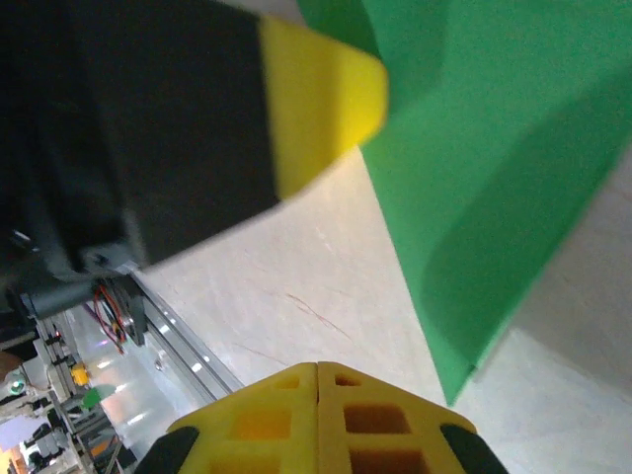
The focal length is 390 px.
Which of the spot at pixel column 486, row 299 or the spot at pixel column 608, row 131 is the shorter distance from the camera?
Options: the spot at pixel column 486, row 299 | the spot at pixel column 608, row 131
the spot at pixel column 608, row 131
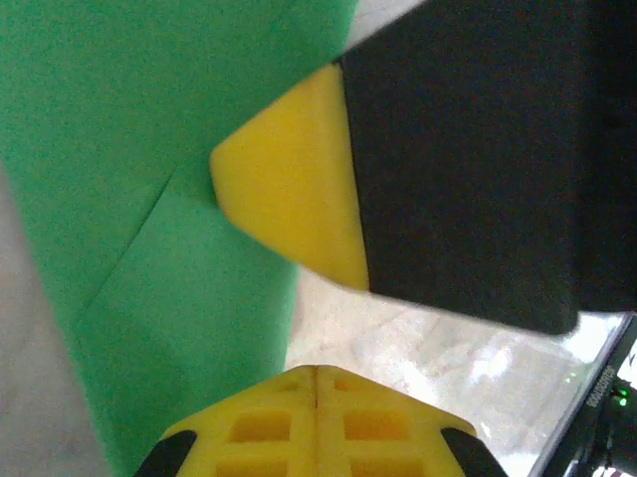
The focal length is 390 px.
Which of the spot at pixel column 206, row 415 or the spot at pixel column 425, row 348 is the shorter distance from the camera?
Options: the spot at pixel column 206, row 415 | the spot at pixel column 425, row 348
the spot at pixel column 206, row 415
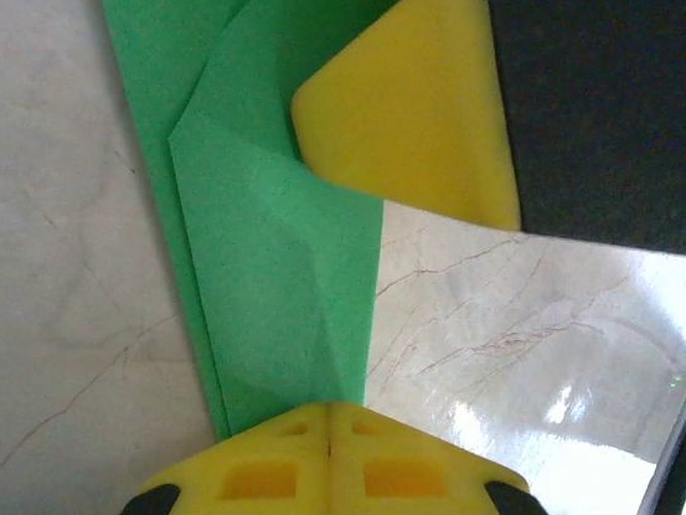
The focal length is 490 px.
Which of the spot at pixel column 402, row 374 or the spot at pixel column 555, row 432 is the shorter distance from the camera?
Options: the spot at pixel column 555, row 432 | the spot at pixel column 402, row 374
the spot at pixel column 402, row 374
